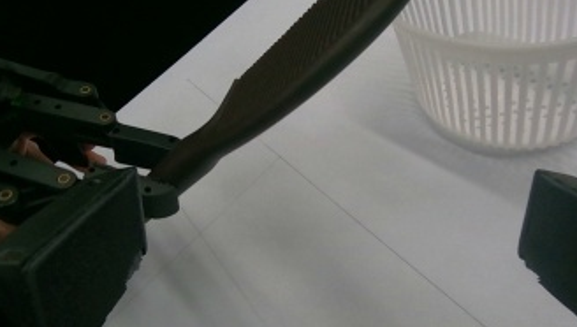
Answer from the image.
1. How much distance separates the camera from point (377, 224)? Report lengths in centimeters.
25.7
2. Answer this for the image: point (440, 37) closer to the camera than point (361, 136)?
yes
3. Find the distance between point (319, 192) and the camera. Report lengths in centimeters.
29.1
4. Which one is farther, camera-wise: point (447, 208) or point (247, 180)?
point (247, 180)
5. Estimate how far from the lens point (250, 248) is. Report lengths in centimeters.
28.8
6. If you stretched a string from point (377, 224) straight to point (247, 180), how long would it be? Report lengths in centimeters.
12.2
